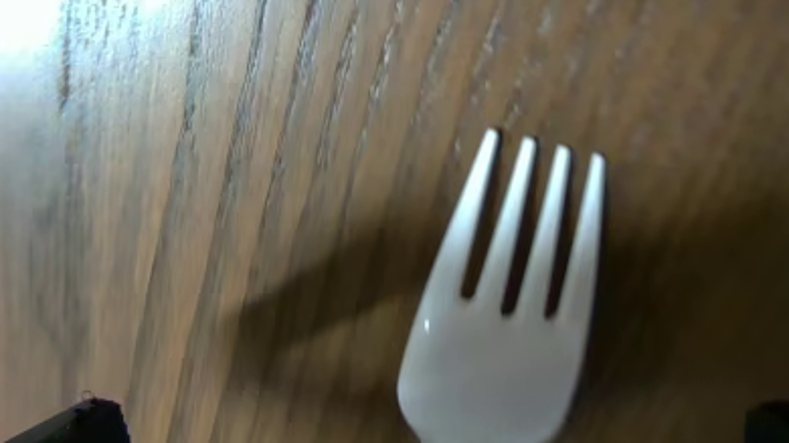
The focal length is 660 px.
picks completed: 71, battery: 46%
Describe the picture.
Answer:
A close-up view shows a pale, shiny fork lying on a brown wood-grain surface, with dark gripper tips at the bottom corners.
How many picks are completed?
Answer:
71 picks are completed.
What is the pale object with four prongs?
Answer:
It is a fork.
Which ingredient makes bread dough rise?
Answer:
yeast
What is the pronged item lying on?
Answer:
a wooden surface
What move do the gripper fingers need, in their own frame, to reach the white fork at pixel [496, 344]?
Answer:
Looks like 0.012 m to the right, 0.007 m up and 0.012 m forward.
